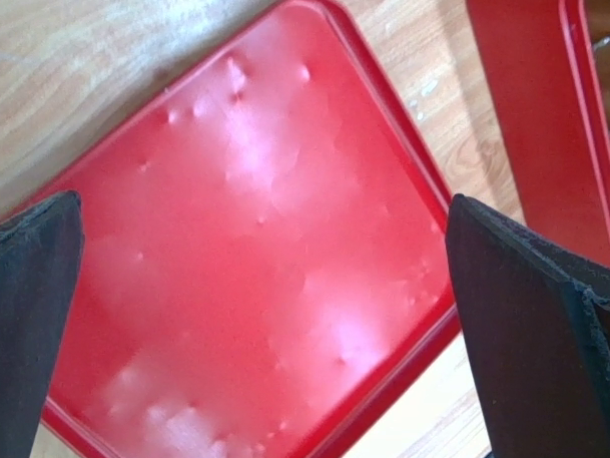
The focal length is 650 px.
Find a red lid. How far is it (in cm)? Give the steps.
Position in the image: (263, 320)
Edge pixels: (54, 428), (421, 144)
Apparent size = √((421 − 54)² + (428 − 144)²) = 464 px
Physical size ≈ 19.1 cm
Depth = focal length × physical size / apparent size = 650 × 19.1 / 464 = 26.8 cm
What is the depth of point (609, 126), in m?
0.300
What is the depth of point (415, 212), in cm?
30.5
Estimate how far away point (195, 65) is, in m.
0.238
